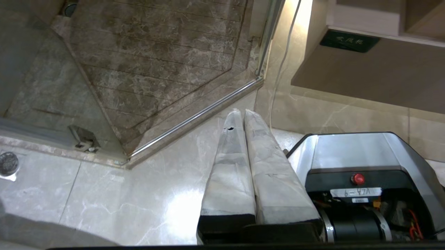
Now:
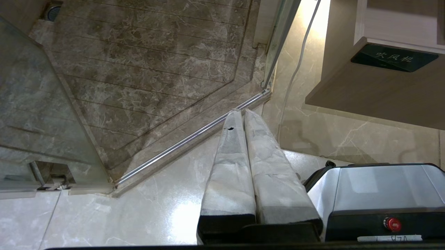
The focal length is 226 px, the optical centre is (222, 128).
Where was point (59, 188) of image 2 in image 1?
[89, 149]
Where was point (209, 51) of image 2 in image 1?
[209, 44]
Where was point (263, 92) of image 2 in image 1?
[256, 79]
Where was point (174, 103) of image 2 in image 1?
[179, 89]
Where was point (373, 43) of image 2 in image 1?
[333, 29]
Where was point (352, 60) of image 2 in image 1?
[320, 43]
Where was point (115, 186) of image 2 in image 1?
[128, 159]
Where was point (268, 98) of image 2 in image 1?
[262, 85]
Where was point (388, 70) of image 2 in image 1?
[350, 51]
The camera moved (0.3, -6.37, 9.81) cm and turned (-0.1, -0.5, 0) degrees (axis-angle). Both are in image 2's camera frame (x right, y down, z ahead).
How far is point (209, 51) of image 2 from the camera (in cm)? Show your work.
In image 1: (209, 44)
Lens distortion: small
With the camera's turn undone = (209, 44) rotated by (0.1, 0.5, 0) degrees = (211, 44)
Shift in y = 44 - 51 = -7 px, too small to triangulate
Estimated depth: about 74.9 cm
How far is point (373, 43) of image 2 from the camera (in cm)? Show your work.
In image 1: (333, 29)
Lens distortion: small
With the camera's turn undone = (333, 29) rotated by (0.1, 0.5, 0) degrees = (336, 28)
Shift in x = 336 - 373 = -37 px
Pixels from centre = 336 - 222 = 114 px
Depth = (focal length * move right - pixels from centre * move ahead) / shift = (226 * 0.3 - 114 * 9.81) / (-37) = (67.8 - 1118.34) / (-37) = -1050.54 / (-37) = 28.4 cm
